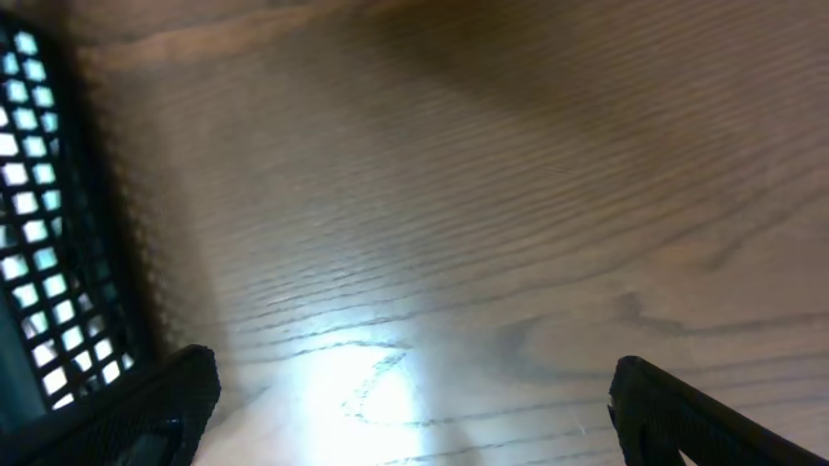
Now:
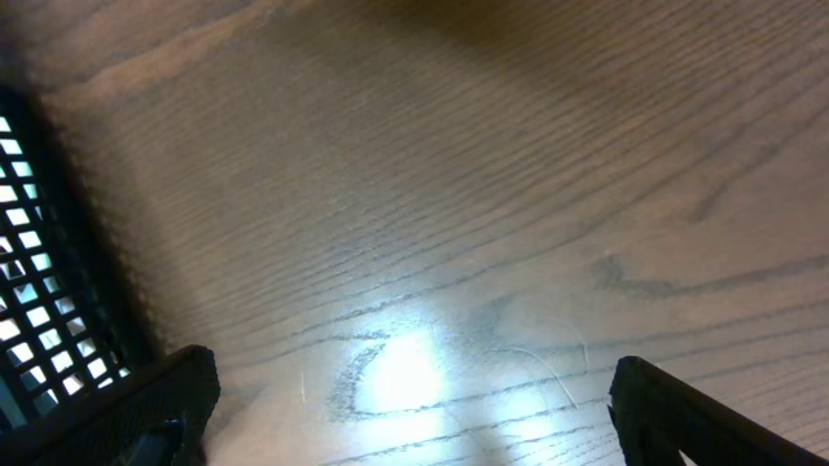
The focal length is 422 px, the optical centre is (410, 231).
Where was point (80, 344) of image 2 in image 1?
[90, 322]
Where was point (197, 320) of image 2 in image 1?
[210, 309]
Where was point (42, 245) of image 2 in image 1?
[63, 208]
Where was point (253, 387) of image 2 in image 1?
[258, 386]
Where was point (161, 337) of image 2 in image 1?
[166, 322]
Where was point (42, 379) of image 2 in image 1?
[52, 356]
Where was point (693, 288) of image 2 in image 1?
[701, 330]
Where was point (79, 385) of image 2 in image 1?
[86, 365]
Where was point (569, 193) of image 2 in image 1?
[605, 229]
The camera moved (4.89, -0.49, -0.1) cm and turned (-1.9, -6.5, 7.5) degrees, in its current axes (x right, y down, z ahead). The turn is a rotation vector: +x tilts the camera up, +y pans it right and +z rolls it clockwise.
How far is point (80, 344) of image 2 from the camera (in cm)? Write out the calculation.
In image 1: (90, 322)
Lens distortion: small
Without the rotation = (90, 322) rotated by (1.9, 6.5, -7.5) degrees = (174, 336)
Disparity in x = 174 - 80 = 94 px
Pixels from centre = 174 - 410 = -236 px
Depth = (focal length × move right - pixels from centre × move ahead) / disparity = (422 × 4.89 - (-236) × (-0.1)) / 94 = (2063.58 - 23.6) / 94 = 2039.98 / 94 = 21.7 cm
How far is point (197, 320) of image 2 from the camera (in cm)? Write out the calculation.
In image 1: (210, 309)
Lens distortion: small
Without the rotation = (210, 309) rotated by (1.9, 6.5, -7.5) degrees = (277, 313)
Disparity in x = 277 - 197 = 80 px
Pixels from centre = 277 - 410 = -133 px
Depth = (focal length × move right - pixels from centre × move ahead) / disparity = (422 × 4.89 - (-133) × (-0.1)) / 80 = (2063.58 - 13.3) / 80 = 2050.28 / 80 = 25.6 cm
